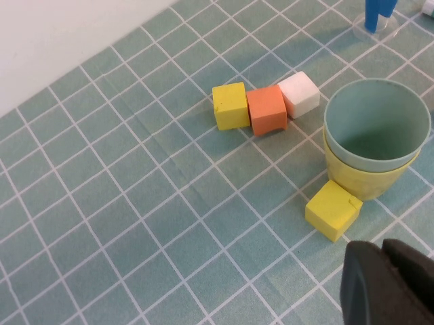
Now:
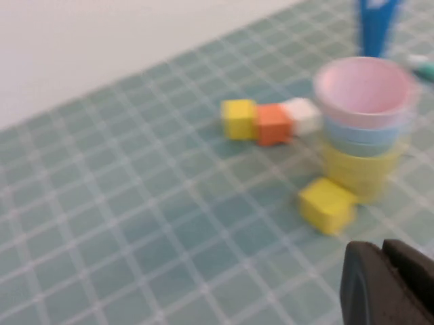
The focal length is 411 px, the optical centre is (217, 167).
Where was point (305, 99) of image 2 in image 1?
[302, 75]
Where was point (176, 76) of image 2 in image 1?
[155, 46]
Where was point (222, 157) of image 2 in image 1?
[214, 152]
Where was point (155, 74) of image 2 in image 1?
[131, 46]
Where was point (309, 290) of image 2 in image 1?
[318, 310]
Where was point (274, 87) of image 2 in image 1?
[267, 53]
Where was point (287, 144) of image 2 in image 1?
[286, 129]
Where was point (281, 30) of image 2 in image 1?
out of view
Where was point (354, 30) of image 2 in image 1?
out of view
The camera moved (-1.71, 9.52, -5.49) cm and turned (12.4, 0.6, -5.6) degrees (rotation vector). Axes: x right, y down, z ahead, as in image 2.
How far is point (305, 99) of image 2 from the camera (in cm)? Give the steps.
Match in image 1: (302, 75)
Lens distortion: small
Without the rotation = (302, 75) rotated by (-12.4, -0.6, 5.6) degrees = (300, 174)
Shift in y = 174 - 99 = 75 px
Pixels from centre = 174 - 167 = 7 px
Depth = (focal length * move down - pixels from centre * move ahead) / shift = (411 * 9.52 - 7 * (-5.49)) / 75 = (3912.72 - (-38.43)) / 75 = 3951.15 / 75 = 52.7 cm
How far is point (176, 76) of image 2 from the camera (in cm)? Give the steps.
Match in image 1: (155, 46)
Lens distortion: small
Without the rotation = (155, 46) rotated by (-12.4, -0.6, 5.6) degrees = (161, 133)
Shift in y = 133 - 76 = 57 px
Pixels from centre = 133 - 167 = -34 px
Depth = (focal length * move down - pixels from centre * move ahead) / shift = (411 * 9.52 - (-34) * (-5.49)) / 57 = (3912.72 - 186.66) / 57 = 3726.06 / 57 = 65.4 cm
